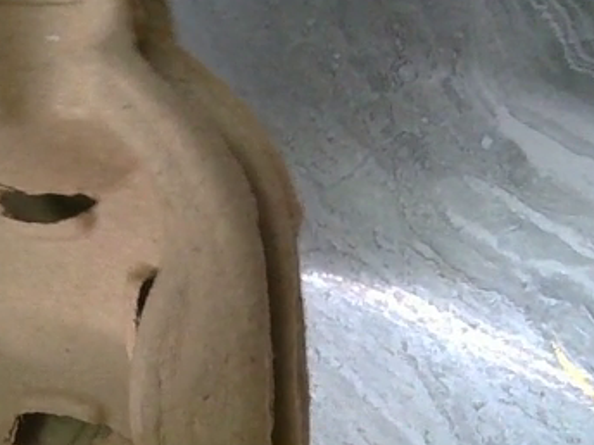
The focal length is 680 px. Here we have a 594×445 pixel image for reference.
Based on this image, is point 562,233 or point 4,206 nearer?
point 4,206

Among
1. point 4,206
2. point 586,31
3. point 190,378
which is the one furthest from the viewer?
point 586,31

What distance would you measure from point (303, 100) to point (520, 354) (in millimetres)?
83

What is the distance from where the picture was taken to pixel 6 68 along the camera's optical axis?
84mm

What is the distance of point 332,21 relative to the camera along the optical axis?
168mm

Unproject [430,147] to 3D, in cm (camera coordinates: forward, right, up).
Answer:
(16.6, 3.1, 1.8)

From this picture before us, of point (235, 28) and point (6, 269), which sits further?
point (235, 28)

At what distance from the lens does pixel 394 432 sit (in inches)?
7.55

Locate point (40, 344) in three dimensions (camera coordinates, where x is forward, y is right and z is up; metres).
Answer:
(0.124, -0.049, -0.023)

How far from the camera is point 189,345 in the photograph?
0.079 metres

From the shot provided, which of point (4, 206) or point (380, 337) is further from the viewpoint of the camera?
point (380, 337)

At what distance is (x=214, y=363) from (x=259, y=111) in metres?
0.114

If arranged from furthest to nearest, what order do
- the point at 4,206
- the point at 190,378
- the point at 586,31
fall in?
the point at 586,31, the point at 4,206, the point at 190,378

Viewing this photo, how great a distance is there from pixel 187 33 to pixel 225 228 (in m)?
0.120

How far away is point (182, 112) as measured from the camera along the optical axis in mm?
83

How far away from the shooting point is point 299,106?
17.7 cm

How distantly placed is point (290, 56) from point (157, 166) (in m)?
0.100

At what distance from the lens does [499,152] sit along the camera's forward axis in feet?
0.526

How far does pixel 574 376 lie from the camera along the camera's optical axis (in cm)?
16.7

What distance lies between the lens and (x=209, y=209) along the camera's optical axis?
80 millimetres

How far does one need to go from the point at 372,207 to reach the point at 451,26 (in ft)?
0.155

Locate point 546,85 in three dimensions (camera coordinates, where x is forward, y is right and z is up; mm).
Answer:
(153, 53, 29)

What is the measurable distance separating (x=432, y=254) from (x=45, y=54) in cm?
11.4
